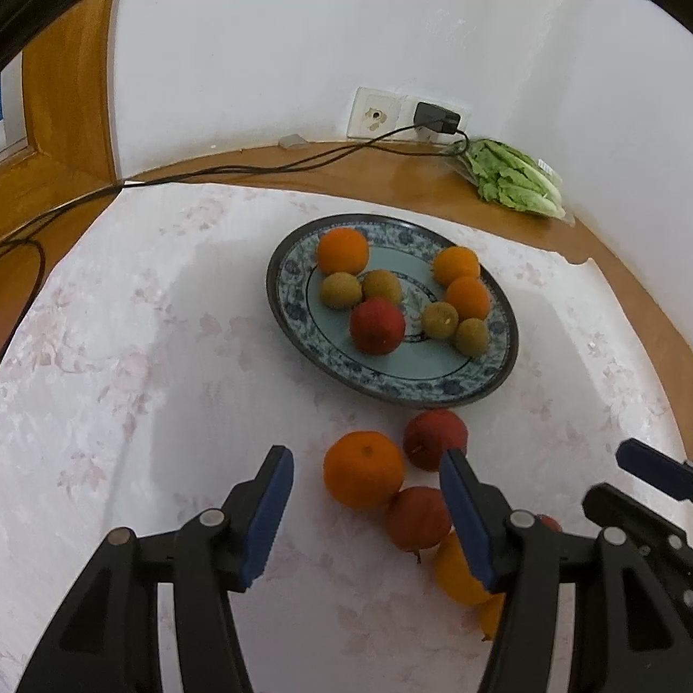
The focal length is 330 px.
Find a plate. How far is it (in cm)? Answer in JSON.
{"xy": [489, 385], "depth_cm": 18.7}
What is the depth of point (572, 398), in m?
0.226
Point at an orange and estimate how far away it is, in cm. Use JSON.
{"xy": [363, 468], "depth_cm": 13.2}
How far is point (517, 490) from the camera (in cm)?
17.3
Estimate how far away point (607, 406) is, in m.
0.231
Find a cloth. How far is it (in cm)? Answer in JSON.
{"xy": [108, 378], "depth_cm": 14.6}
